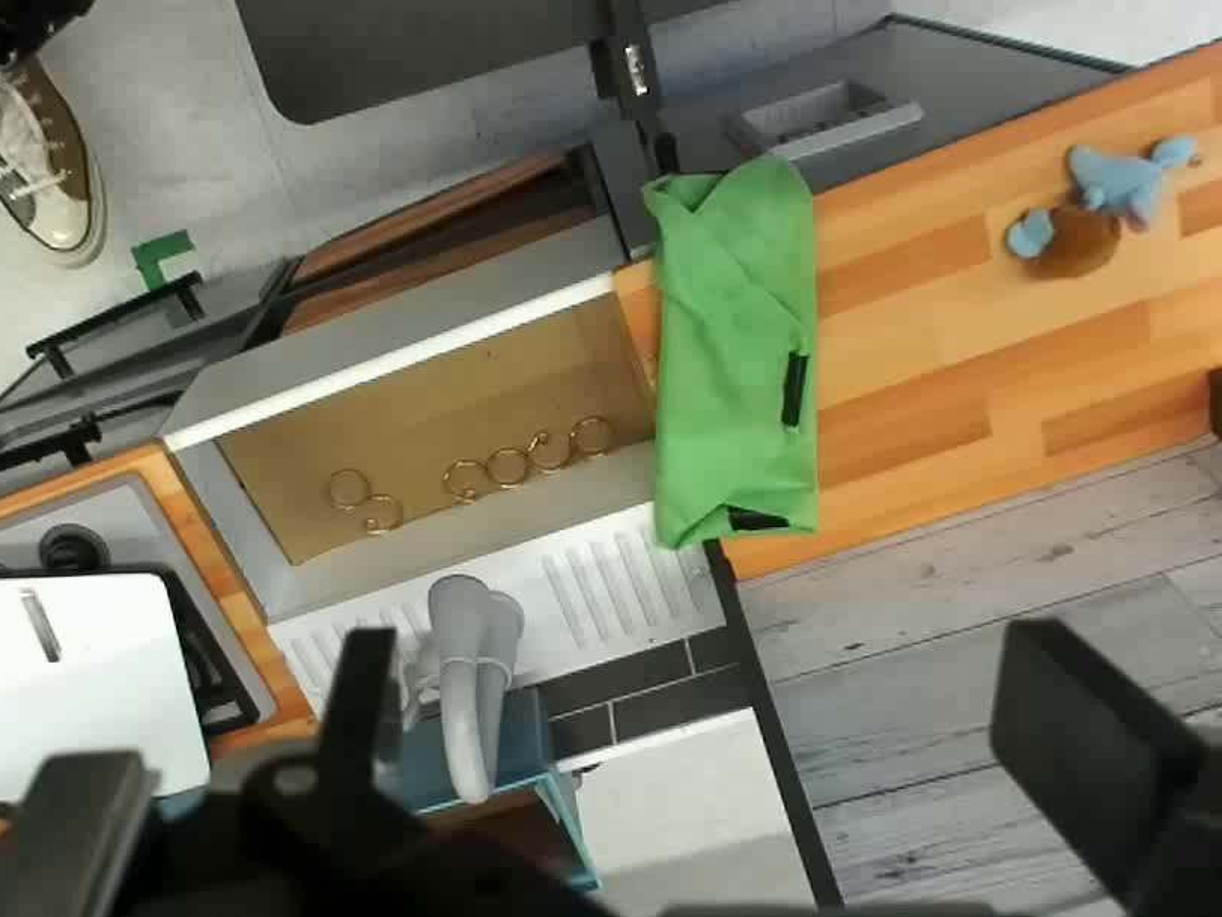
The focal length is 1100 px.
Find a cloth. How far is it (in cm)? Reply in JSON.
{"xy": [736, 345], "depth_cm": 66.7}
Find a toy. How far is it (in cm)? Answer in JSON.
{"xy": [1120, 185], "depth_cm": 61.7}
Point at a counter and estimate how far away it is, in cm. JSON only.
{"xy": [915, 345], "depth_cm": 68.7}
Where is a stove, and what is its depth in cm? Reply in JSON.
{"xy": [143, 521], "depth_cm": 77.8}
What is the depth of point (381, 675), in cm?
13.7
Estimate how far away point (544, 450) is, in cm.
88.2
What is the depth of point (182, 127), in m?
1.20
